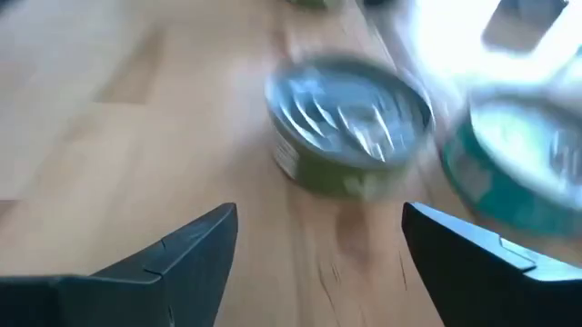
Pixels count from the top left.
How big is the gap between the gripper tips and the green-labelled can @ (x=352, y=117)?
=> Roughly 6.5 centimetres
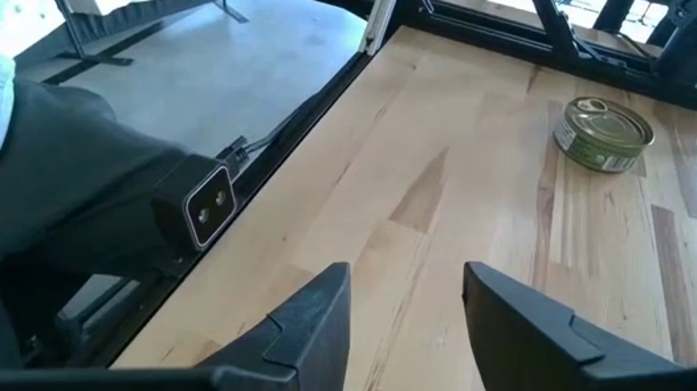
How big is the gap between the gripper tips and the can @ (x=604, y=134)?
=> Roughly 37.0 centimetres
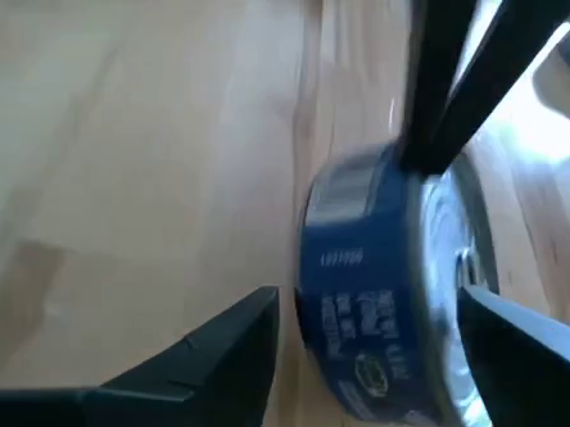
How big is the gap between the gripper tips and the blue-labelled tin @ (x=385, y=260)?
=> Roughly 2.5 centimetres
